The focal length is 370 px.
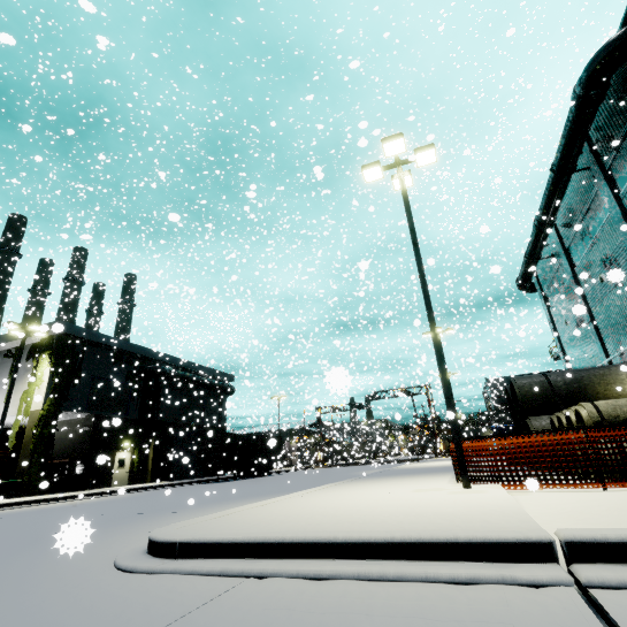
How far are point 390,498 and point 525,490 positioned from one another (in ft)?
11.6

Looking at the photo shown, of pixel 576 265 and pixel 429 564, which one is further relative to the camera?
pixel 576 265

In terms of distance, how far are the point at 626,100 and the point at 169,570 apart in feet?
68.8

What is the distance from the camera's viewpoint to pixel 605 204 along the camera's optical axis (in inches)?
692

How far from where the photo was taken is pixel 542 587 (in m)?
3.19

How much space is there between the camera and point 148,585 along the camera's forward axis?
13.2ft

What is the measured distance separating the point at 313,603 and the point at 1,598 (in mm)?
3368

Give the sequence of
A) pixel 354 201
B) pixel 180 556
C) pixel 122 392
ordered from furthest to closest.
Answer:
pixel 122 392
pixel 354 201
pixel 180 556

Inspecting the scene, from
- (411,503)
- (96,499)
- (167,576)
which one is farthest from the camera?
(96,499)

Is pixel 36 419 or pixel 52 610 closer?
pixel 52 610

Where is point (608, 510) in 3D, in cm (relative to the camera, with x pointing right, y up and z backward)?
(485, -321, -627)

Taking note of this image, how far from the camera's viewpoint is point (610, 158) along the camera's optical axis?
16610 mm

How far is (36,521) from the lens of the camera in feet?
36.7

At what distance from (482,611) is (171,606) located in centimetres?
256

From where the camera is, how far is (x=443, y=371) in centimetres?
962

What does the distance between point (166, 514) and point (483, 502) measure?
8421 millimetres

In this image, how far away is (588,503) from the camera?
6699 millimetres

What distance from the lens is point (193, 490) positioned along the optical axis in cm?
2108

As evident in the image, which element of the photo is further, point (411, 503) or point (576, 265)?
point (576, 265)

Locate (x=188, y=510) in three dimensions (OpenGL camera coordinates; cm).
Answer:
(-372, -579, -1121)

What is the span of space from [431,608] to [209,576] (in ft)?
8.14

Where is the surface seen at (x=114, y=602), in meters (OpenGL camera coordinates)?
(-1.86, -2.68, -3.57)

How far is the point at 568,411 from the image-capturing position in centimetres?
1058
